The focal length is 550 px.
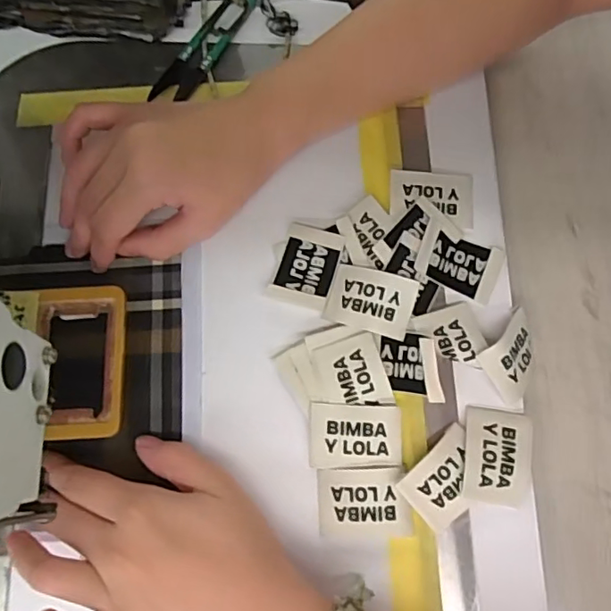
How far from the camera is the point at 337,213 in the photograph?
1.080 feet

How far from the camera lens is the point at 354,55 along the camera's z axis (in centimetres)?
31.1

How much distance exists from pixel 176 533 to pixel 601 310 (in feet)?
0.880

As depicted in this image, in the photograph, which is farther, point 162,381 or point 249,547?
point 162,381

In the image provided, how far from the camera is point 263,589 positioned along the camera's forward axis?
24.8cm

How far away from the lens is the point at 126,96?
34.9 cm

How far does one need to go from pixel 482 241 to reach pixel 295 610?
21.5 cm

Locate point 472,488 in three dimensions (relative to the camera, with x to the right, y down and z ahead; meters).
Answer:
(0.084, 0.092, 0.283)

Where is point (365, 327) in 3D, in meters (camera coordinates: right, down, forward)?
(0.033, 0.012, 0.302)

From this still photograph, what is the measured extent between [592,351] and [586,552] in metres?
0.109

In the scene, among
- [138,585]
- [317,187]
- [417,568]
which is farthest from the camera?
[317,187]

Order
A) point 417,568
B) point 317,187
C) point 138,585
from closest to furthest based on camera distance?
1. point 138,585
2. point 417,568
3. point 317,187

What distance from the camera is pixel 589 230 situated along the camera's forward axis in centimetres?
33.8

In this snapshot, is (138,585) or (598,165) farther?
(598,165)

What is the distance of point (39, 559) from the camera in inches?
10.22

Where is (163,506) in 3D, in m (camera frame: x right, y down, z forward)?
(-0.067, 0.096, 0.265)

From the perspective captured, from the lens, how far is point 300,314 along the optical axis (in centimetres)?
31.1

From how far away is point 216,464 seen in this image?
0.941 feet

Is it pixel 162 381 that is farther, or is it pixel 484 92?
pixel 484 92

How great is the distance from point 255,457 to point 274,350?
0.193ft

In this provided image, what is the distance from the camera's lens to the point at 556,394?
0.319 meters

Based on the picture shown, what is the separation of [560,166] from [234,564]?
0.983 feet

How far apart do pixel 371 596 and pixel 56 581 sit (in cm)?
15.0
